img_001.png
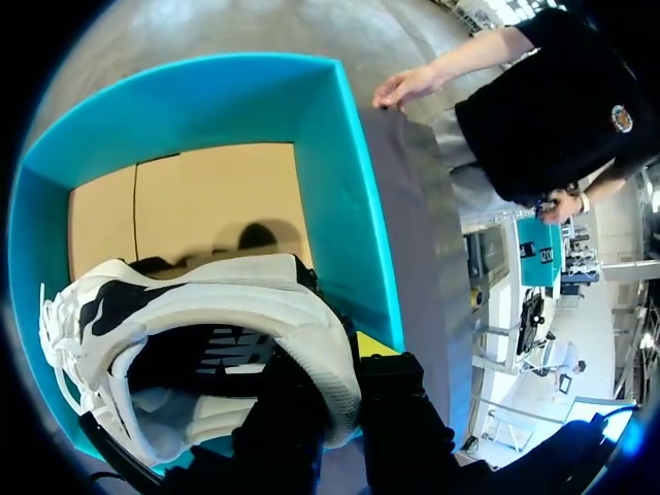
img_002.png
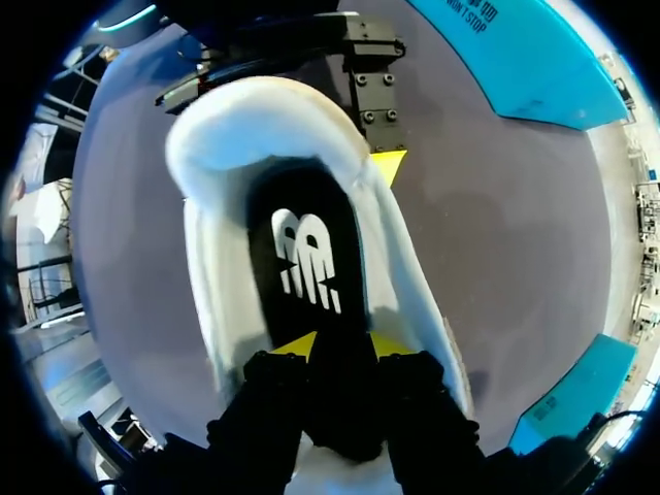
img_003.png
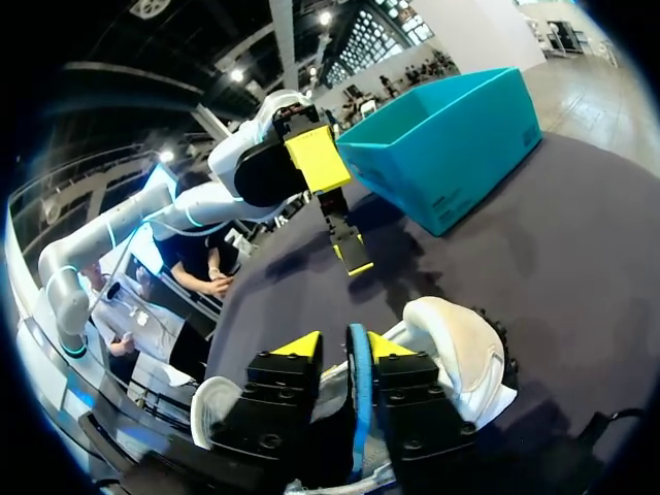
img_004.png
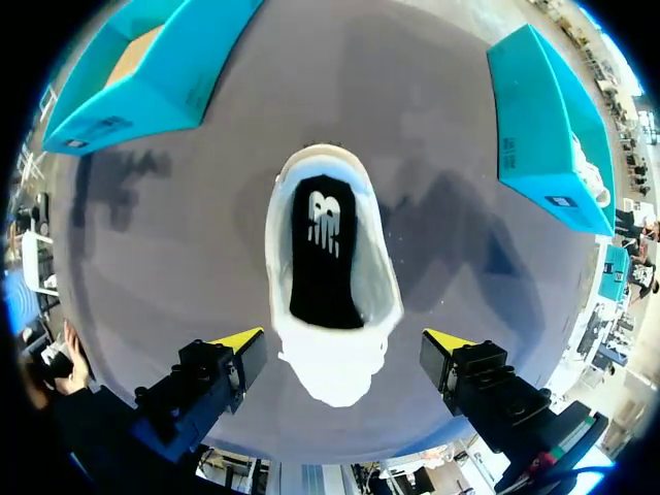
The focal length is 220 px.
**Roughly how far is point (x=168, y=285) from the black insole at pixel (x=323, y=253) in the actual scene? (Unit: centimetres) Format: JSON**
{"result_cm": 22.1}

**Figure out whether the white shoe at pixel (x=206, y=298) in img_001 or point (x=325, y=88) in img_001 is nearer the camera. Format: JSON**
{"result": "white shoe at pixel (x=206, y=298) in img_001"}

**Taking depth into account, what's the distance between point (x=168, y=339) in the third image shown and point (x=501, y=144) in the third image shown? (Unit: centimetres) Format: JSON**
{"result_cm": 163.7}

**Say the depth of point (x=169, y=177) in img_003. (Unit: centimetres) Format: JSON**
{"result_cm": 138.8}

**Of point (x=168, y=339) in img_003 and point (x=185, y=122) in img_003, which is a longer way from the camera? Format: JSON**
{"result": "point (x=185, y=122) in img_003"}

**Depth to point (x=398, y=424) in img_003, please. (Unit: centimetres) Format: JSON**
{"result_cm": 5.2}

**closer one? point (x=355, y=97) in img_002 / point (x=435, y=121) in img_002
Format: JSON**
{"result": "point (x=355, y=97) in img_002"}

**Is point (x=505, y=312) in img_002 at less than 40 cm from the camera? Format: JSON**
{"result": true}

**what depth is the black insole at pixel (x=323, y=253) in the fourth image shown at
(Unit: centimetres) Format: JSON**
{"result_cm": 19.8}

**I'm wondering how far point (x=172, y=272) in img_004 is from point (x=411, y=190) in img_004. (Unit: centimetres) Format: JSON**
{"result_cm": 31.9}

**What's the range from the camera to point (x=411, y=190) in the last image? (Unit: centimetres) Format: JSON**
{"result_cm": 23.9}

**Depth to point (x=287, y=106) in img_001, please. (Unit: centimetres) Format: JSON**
{"result_cm": 17.1}

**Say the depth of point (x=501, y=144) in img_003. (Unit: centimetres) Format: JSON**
{"result_cm": 21.7}

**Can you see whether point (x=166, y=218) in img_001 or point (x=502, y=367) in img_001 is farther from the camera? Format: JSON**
{"result": "point (x=502, y=367) in img_001"}

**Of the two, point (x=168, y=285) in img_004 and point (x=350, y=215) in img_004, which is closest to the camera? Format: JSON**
{"result": "point (x=350, y=215) in img_004"}

